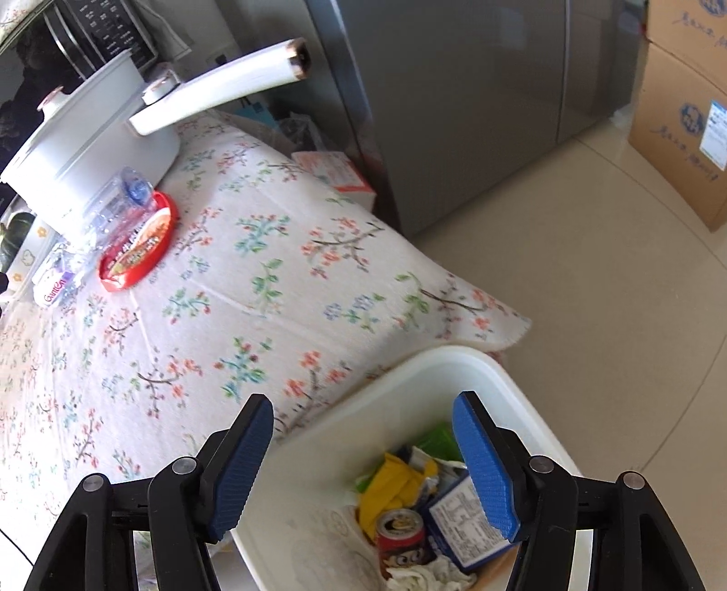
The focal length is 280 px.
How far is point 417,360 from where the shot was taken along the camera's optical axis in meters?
0.22

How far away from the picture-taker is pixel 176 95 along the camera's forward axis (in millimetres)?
240

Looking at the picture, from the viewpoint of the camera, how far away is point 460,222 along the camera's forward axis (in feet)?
1.91

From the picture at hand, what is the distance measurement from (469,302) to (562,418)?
33.2 cm

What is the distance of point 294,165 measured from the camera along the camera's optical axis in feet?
0.94

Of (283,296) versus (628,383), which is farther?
(628,383)

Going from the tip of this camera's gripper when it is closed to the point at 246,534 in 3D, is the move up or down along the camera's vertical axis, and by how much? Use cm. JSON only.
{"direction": "down", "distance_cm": 13.2}

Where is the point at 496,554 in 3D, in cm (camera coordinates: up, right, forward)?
(-23.6, 12.5, 22.5)

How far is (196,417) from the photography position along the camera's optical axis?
0.596ft

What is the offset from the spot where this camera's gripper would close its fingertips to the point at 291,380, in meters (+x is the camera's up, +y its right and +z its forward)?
(-0.006, -0.042, 0.049)

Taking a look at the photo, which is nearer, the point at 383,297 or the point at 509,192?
the point at 383,297

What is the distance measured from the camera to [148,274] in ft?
0.88

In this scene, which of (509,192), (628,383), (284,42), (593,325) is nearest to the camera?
(284,42)

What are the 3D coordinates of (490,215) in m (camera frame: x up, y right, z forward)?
(0.171, 0.240, 0.576)

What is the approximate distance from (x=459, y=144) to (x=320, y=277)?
14.38 inches

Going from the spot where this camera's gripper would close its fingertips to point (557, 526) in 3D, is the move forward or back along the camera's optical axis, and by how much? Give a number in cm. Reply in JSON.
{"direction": "back", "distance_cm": 8.1}

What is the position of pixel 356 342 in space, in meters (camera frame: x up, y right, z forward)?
(-0.021, -0.004, 0.182)

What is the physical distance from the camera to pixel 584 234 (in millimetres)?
518

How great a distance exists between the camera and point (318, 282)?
0.677ft

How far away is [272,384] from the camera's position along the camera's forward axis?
0.18 metres

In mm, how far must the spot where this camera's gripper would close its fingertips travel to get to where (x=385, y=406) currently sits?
126

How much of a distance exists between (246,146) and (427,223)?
0.31m

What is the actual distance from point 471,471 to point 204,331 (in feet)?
0.64

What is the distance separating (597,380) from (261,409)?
501mm

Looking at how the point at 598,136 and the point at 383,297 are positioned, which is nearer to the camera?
the point at 383,297

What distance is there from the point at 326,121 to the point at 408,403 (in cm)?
43.2

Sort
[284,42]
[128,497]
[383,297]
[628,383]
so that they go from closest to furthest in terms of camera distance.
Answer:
[128,497], [383,297], [284,42], [628,383]
